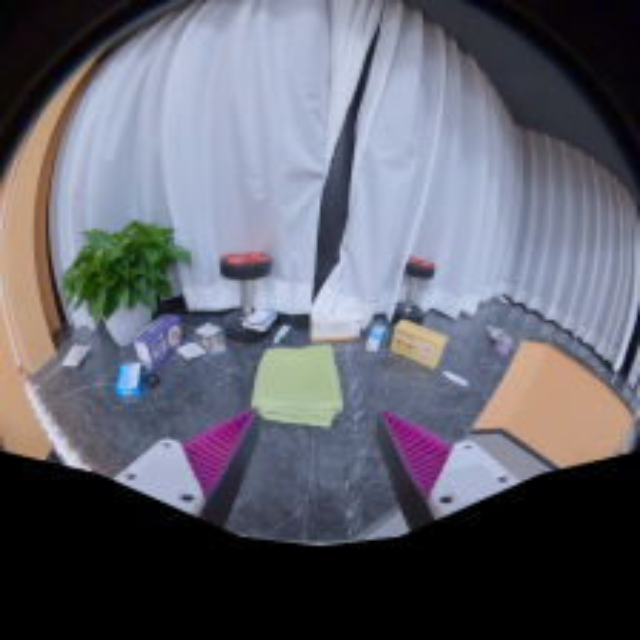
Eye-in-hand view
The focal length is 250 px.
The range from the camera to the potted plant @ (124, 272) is 48.8 centimeters.
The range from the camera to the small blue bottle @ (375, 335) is 82.4 centimeters.
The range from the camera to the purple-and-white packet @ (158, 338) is 60.2 centimeters.
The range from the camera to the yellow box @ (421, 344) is 74.3 centimeters.
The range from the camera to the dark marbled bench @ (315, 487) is 37.9 centimeters.
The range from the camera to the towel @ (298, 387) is 55.8 centimeters.
